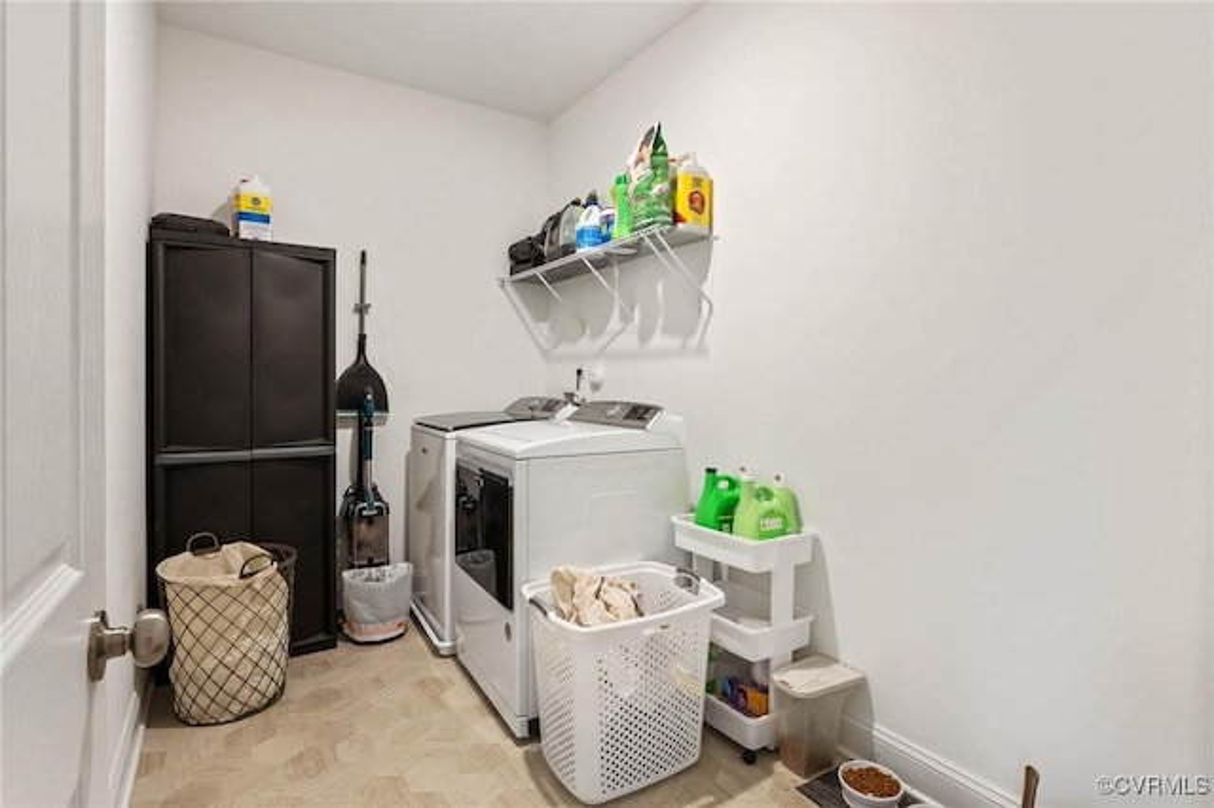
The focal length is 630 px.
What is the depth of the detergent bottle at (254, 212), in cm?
254.1
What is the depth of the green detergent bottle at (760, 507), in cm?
193.5
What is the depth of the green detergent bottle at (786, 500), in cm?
201.2
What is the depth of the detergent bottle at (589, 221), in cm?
269.7
